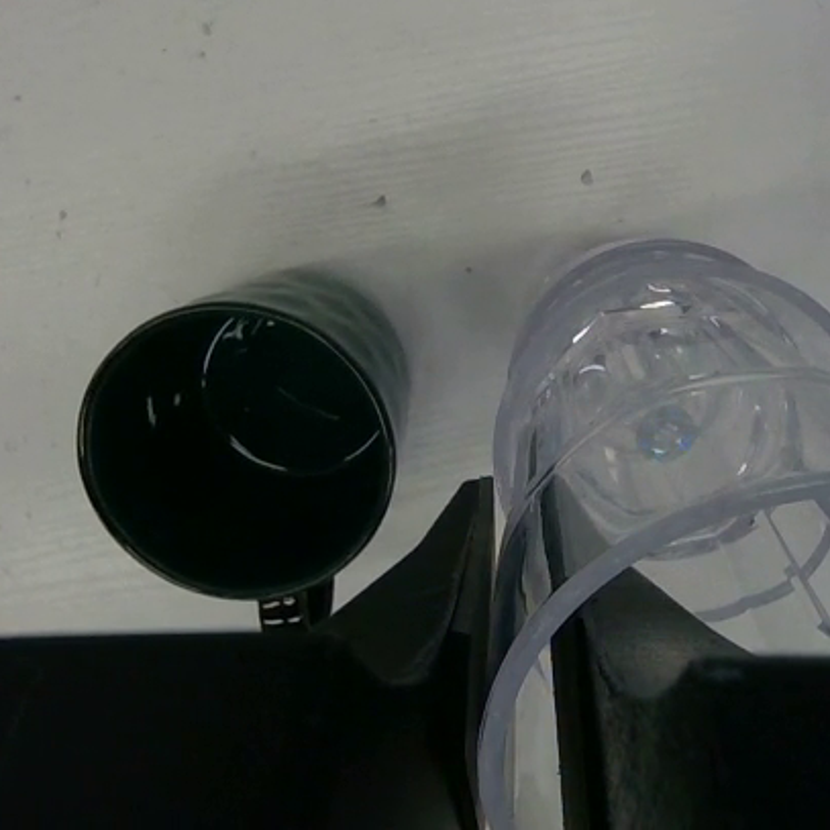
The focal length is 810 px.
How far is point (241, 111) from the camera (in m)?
0.282
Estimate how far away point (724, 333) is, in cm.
30.3
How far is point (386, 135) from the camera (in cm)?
28.7
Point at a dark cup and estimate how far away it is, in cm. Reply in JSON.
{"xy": [243, 421], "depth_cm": 29.8}
